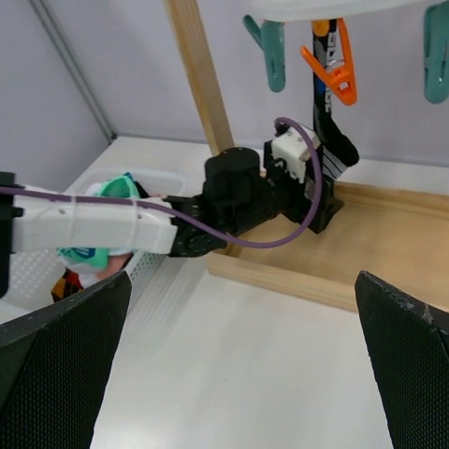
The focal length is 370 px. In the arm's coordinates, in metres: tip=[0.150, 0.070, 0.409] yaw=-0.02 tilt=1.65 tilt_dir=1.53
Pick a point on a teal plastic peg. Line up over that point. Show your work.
Teal plastic peg: pixel (442, 19)
Where the gripper would land: below the image
Error right in the image ≈ 0.121 m
Error up in the image ≈ 0.137 m
Image right, in the arm's axes = (cos(yaw), sin(yaw)) = (cos(-0.02), sin(-0.02)) = (1.000, -0.020)
Image up, in the arm's axes = (-sin(yaw), cos(yaw)) = (0.020, 1.000)
Move = error right × image right + error up × image up = 0.121 × (1.000, -0.020) + 0.137 × (0.020, 1.000) = (0.124, 0.135) m
Goal = tip + move = (0.150, 0.070) + (0.124, 0.135) = (0.274, 0.205) m
Distance to move = √(0.124² + 0.135²) = 0.183 m
Lined up to begin with (within 0.02 m)? 0.183 ≥ 0.02, so no
